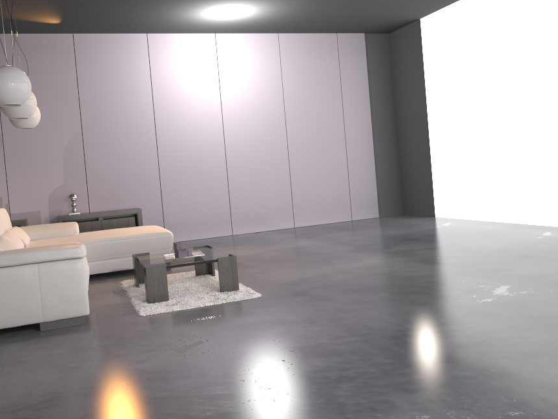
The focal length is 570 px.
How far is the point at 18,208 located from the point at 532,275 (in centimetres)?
623

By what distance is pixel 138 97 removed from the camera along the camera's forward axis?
26.2ft

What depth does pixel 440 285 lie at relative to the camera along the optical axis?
13.6 feet

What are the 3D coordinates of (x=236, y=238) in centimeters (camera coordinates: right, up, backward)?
(-60, -41, -814)

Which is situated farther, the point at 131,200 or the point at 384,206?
the point at 384,206

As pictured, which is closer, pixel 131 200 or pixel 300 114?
pixel 131 200

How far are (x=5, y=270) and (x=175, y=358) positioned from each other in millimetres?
1434

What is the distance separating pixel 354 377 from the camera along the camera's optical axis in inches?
98.8

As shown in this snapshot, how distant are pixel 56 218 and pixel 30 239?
5.97ft

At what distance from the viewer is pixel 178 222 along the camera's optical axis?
8.25m

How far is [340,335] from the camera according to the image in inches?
123

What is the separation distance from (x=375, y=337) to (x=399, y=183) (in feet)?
22.2

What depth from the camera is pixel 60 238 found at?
5.72 meters

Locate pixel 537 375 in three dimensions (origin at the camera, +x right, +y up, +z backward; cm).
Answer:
(105, -67, -239)

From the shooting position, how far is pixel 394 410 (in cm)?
215

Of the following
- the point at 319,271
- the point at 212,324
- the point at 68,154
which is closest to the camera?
the point at 212,324

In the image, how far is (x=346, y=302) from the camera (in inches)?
152

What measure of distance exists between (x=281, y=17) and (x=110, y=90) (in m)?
2.59

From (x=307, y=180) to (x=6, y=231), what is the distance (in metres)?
4.81

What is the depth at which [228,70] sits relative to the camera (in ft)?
27.6

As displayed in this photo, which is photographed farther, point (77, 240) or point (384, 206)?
point (384, 206)

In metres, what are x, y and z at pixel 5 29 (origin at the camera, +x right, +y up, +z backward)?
(-3.50, 2.30, -7.15)

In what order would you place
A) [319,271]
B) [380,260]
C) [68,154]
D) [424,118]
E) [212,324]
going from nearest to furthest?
[212,324]
[319,271]
[380,260]
[68,154]
[424,118]
